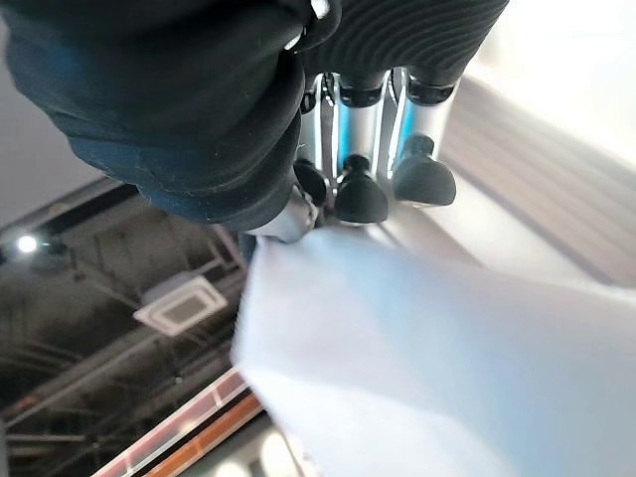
* **depth of the spot at [367, 453] (centimetres):** 9
* **measured depth of the spot at [399, 44] (centimetres):** 8
* **distance the spot at [399, 44] to the spot at [387, 274] (centimetres):** 6
* **distance from the spot at [367, 458] to the spot at [416, 304] (centimetres):** 5
* **real distance the spot at [496, 358] to the spot at [367, 453] (centimetres):** 5
